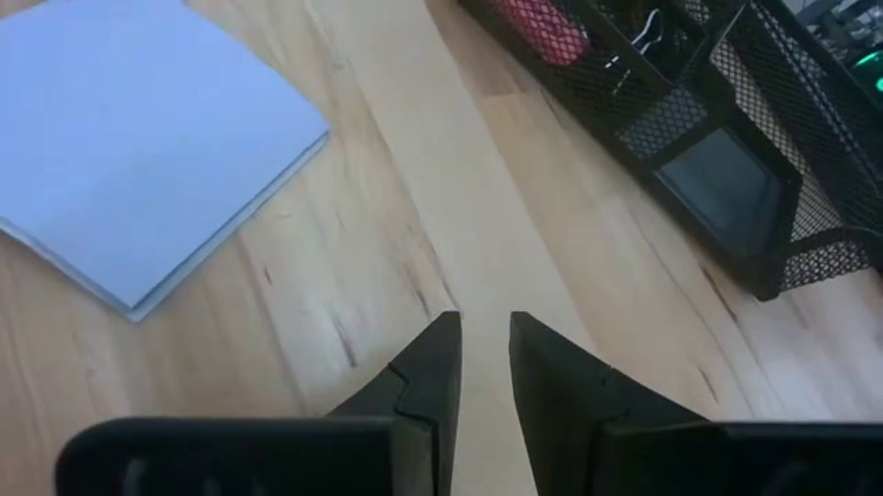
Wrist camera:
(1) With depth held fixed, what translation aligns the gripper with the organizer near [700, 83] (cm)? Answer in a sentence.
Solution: Aligning the claw with the organizer near [700, 83] in the gripper's frame takes 9 centimetres to the right and 6 centimetres up.
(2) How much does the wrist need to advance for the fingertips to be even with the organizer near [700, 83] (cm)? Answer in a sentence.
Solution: The forward offset of the organizer near [700, 83] from the gripper's fingertips along the gripper's pointing direction is 8 centimetres.
